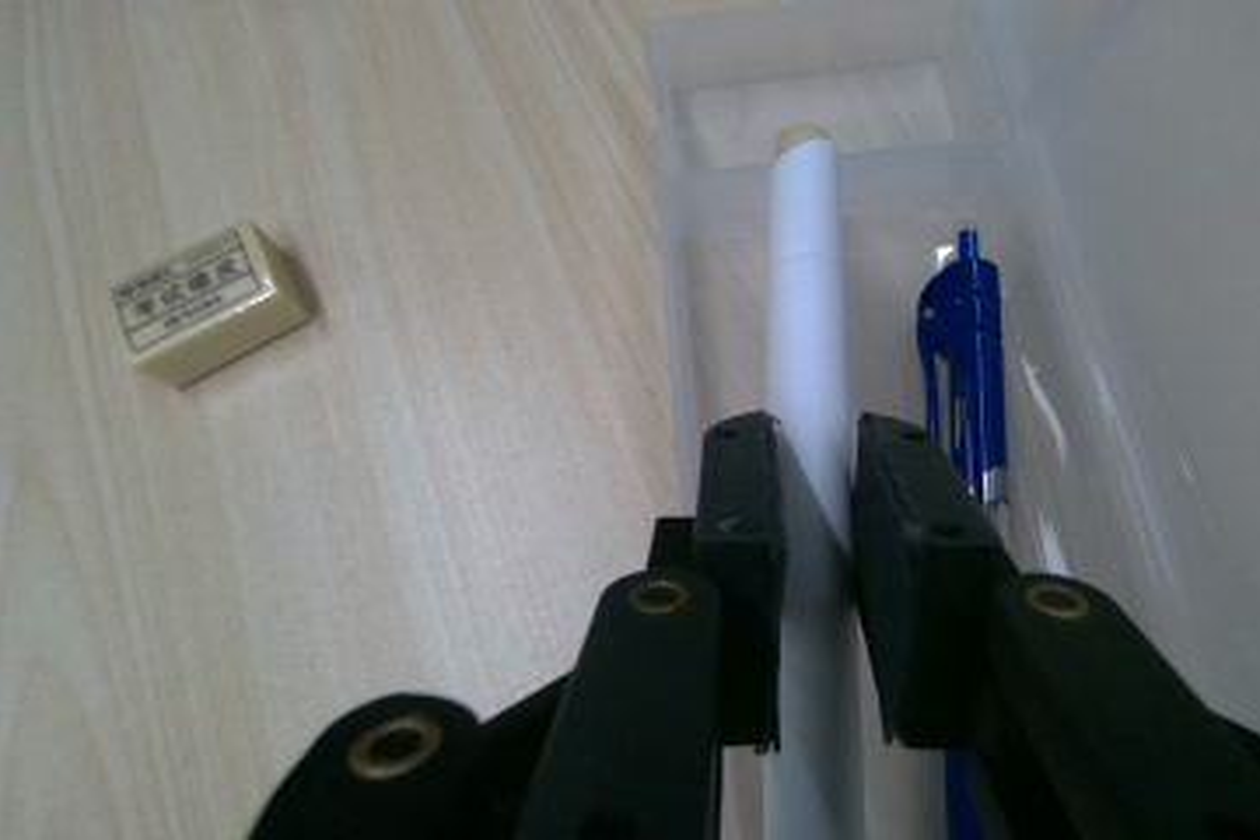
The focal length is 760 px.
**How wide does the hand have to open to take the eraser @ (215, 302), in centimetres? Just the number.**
2.3

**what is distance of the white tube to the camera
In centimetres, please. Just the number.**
8.2

